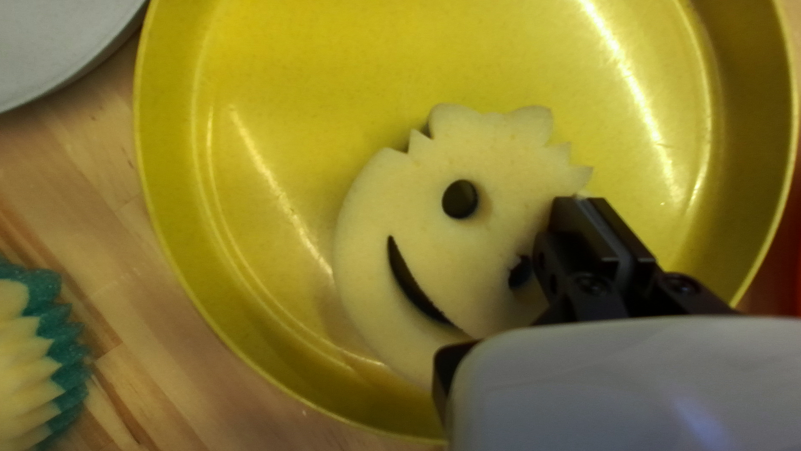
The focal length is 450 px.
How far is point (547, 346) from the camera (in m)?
0.07
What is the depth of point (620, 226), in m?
0.13
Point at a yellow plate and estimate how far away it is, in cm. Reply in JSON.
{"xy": [250, 75], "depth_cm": 18.7}
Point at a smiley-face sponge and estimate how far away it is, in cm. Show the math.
Position in the image: (400, 209)
Edges: (347, 312), (570, 150)
Size in the image = sqrt((570 - 347)**2 + (312 - 150)**2) = 276 px
Actual size ~ 9.6 cm
Depth = focal length * actual size / size in the image = 450 * 9.6 / 276 = 15.7 cm
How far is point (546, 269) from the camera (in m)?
0.14
